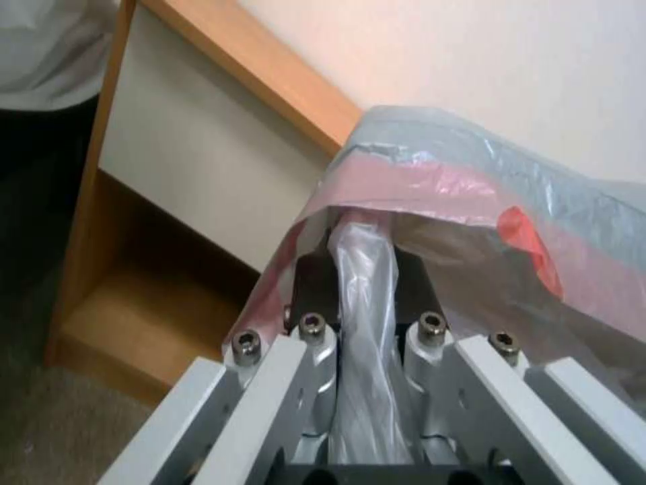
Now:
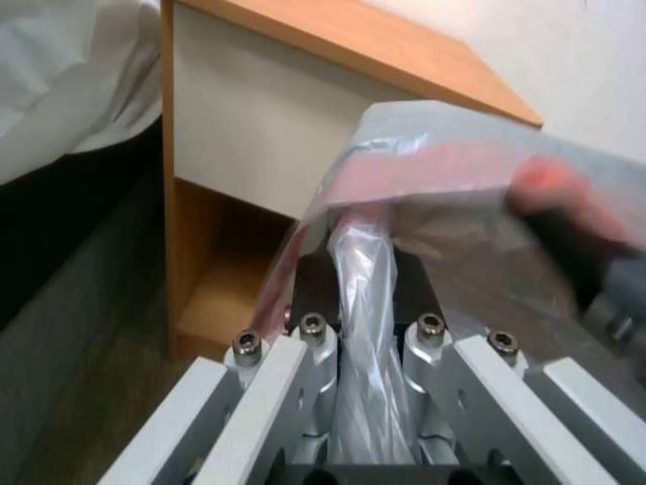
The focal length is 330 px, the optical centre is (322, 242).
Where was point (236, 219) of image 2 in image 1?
[150, 229]
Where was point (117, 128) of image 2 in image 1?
[38, 96]
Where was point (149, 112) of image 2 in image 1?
[78, 91]
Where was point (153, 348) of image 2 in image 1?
[22, 349]
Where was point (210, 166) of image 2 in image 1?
[141, 170]
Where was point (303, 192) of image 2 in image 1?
[233, 223]
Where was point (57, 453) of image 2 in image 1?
out of view
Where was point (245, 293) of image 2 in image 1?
[149, 308]
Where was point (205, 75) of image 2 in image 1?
[155, 82]
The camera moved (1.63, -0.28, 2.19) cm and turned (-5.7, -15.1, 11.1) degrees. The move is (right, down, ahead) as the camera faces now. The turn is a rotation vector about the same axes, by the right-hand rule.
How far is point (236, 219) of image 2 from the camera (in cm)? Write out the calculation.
In image 1: (150, 229)
Lens distortion: small
Without the rotation = (150, 229) rotated by (5.7, 15.1, -11.1) degrees = (246, 221)
Shift in x = 246 - 236 = 10 px
Pixels from centre = 246 - 322 = -76 px
Depth = (focal length × move right - pixels from centre × move ahead) / shift = (330 × 1.63 - (-76) × 2.19) / 10 = (537.9 - (-166.44)) / 10 = 704.34 / 10 = 70.4 cm
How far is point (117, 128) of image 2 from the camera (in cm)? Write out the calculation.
In image 1: (38, 96)
Lens distortion: small, but non-square pixels can throw off triangulation
Depth ≈ 36.9 cm
